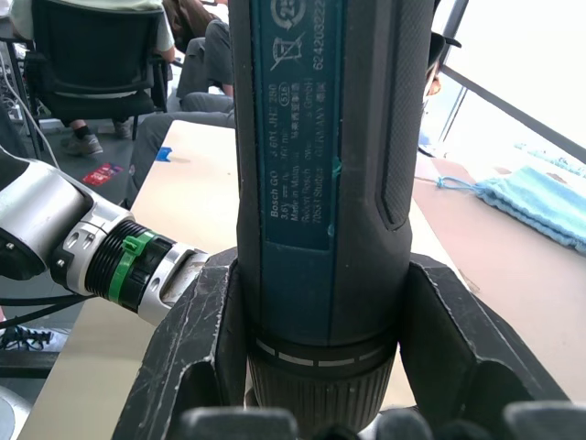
Of pixel (49, 206) and the screwdriver at (330, 193), which has the smaller depth?
The screwdriver at (330, 193)
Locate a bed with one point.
There isn't a bed in this view.
Depth to pixel (551, 330), please.
About 14.8 in
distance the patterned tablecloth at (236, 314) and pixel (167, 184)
I don't see the patterned tablecloth anywhere in the frame.
